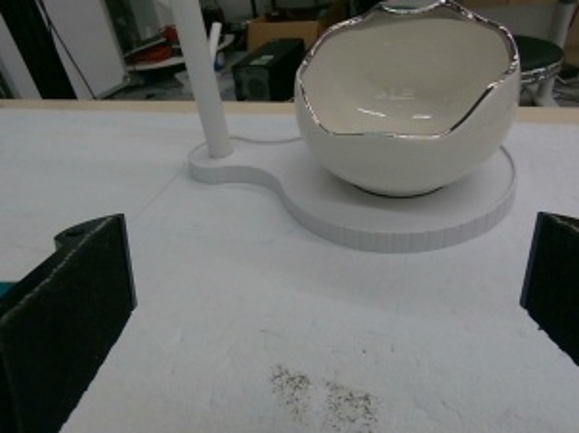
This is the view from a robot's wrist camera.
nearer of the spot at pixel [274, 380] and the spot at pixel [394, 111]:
The spot at pixel [274, 380].
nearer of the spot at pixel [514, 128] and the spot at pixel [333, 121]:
The spot at pixel [333, 121].
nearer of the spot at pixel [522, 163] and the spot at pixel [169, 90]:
The spot at pixel [522, 163].
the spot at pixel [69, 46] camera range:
221.7 cm.
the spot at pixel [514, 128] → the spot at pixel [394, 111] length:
12.5 cm.
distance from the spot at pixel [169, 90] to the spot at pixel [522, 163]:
256.3 cm.
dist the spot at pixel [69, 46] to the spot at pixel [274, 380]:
255.2 cm.
